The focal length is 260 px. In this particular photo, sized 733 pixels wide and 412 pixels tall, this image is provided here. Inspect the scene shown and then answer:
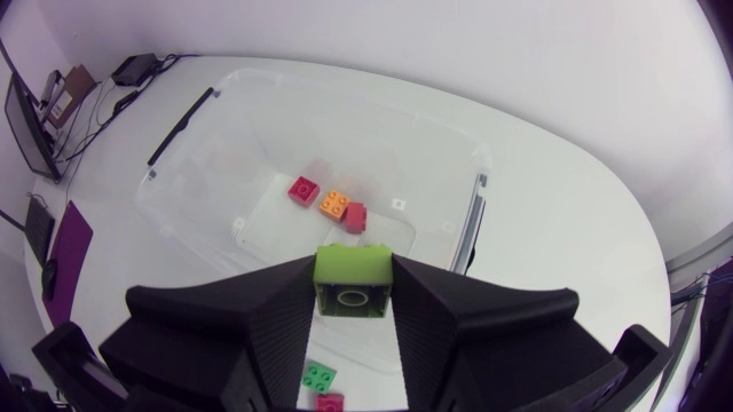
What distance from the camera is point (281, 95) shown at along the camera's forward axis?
25.2cm

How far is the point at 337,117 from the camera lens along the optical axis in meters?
0.245

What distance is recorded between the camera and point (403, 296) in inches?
3.10

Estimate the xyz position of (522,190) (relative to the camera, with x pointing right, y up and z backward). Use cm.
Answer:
(27.3, 0.4, -36.5)

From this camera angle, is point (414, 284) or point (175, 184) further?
point (175, 184)

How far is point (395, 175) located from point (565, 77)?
38.8 cm

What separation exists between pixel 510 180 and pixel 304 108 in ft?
1.098

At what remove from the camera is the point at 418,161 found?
24.3 cm

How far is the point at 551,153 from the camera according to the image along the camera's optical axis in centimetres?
39.8

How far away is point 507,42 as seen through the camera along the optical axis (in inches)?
13.07

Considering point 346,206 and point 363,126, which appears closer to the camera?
point 363,126

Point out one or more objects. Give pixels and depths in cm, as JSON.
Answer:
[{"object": "green brick", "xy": [351, 266], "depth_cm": 9.9}, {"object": "pink brick", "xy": [305, 190], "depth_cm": 35.6}, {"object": "orange brick", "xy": [333, 205], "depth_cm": 34.1}]

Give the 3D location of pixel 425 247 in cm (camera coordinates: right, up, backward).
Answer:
(9.2, -7.3, -33.3)

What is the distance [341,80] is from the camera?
0.489 meters

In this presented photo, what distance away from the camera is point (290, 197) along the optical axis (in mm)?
374

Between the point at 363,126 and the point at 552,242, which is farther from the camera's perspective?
the point at 552,242

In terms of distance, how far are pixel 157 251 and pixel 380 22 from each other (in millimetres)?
559

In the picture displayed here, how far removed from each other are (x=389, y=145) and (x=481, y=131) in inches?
10.55
